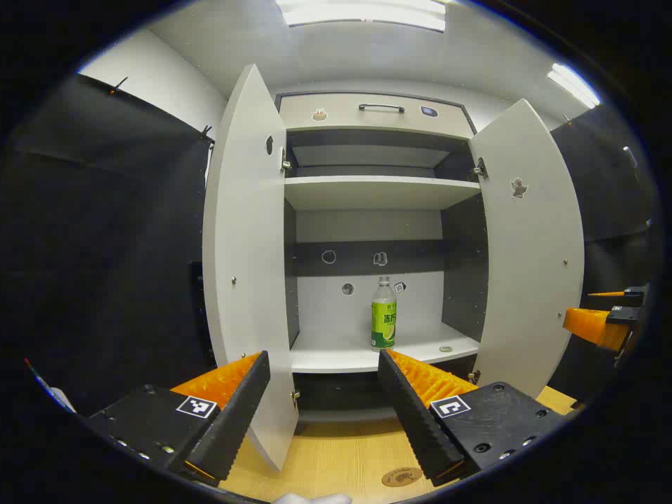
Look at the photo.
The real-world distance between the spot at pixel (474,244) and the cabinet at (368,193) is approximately 33.1 centimetres.
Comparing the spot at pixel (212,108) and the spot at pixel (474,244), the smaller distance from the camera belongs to the spot at pixel (474,244).
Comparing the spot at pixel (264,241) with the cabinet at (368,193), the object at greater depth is the cabinet at (368,193).
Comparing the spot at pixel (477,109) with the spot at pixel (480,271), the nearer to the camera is the spot at pixel (480,271).
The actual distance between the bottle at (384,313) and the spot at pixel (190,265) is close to 88.1 centimetres.
